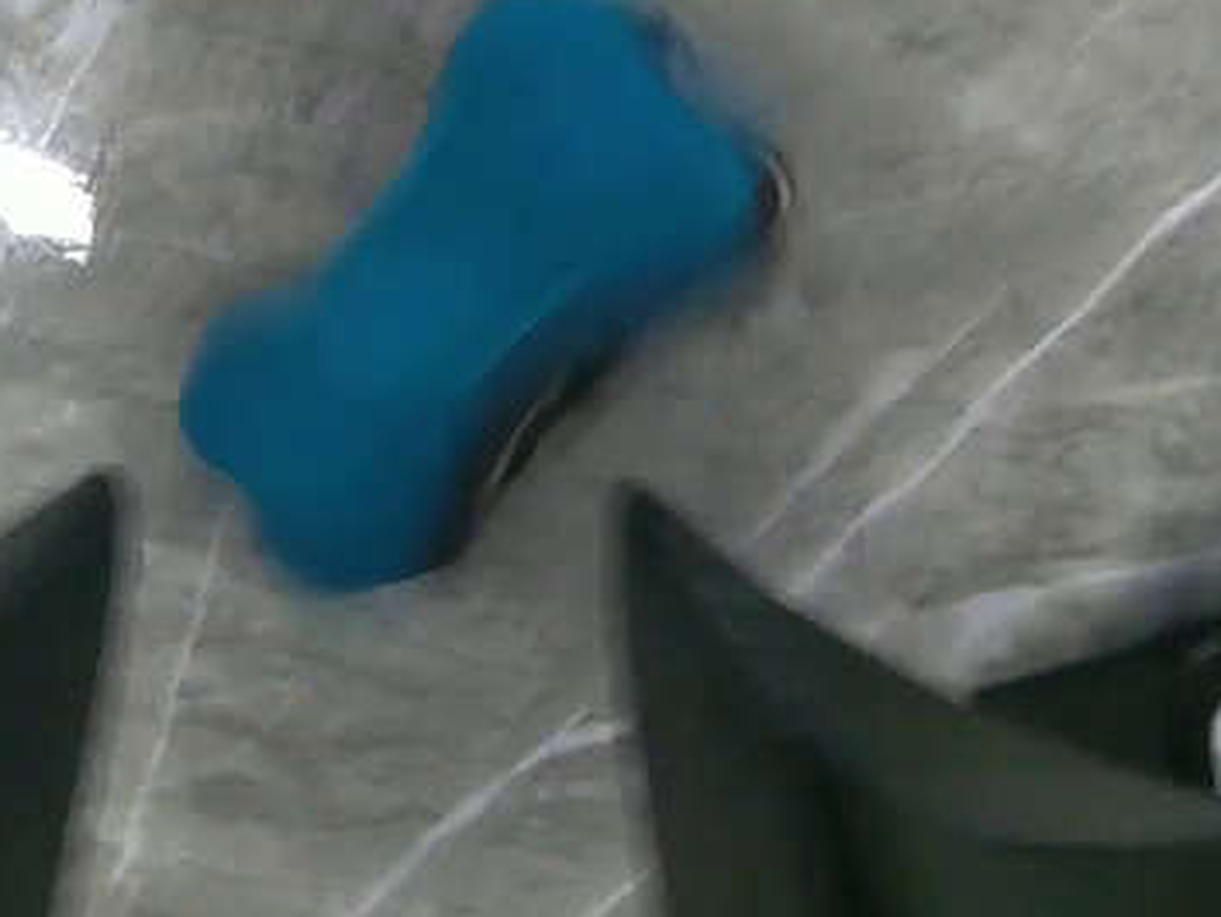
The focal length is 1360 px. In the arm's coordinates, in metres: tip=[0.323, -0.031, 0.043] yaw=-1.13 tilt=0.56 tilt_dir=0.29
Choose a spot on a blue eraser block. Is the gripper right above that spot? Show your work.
Blue eraser block: pixel (484, 284)
Spot straight below the gripper: (365, 484)
Offset right in the picture ≈ 0.013 m
Offset up in the picture ≈ 0.024 m
Picture right, in the arm's axes = (cos(yaw), sin(yaw)) = (cos(-1.13), sin(-1.13)) = (0.427, -0.904)
Picture up, in the arm's axes = (-sin(yaw), cos(yaw)) = (0.904, 0.427)
Move = offset right × picture right + offset up × picture up = 0.013 × (0.427, -0.904) + 0.024 × (0.904, 0.427) = (0.027, -0.002) m
Goal = tip + move = (0.323, -0.031) + (0.027, -0.002) = (0.350, -0.033) m
Distance to move = √(0.027² + (-0.002)²) = 0.027 m
Lined up (within 0.02 m)? 0.027 ≥ 0.02, so no
